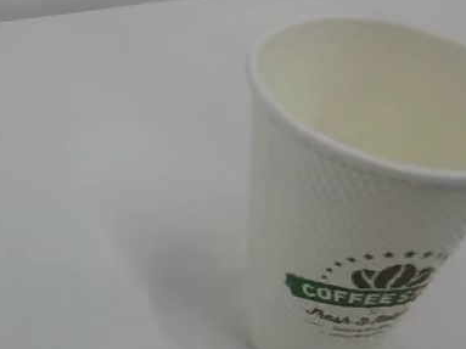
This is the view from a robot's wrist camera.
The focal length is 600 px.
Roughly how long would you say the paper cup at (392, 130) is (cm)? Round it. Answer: 11
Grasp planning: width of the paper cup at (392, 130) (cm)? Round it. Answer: 8
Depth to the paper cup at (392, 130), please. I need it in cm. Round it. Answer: 23
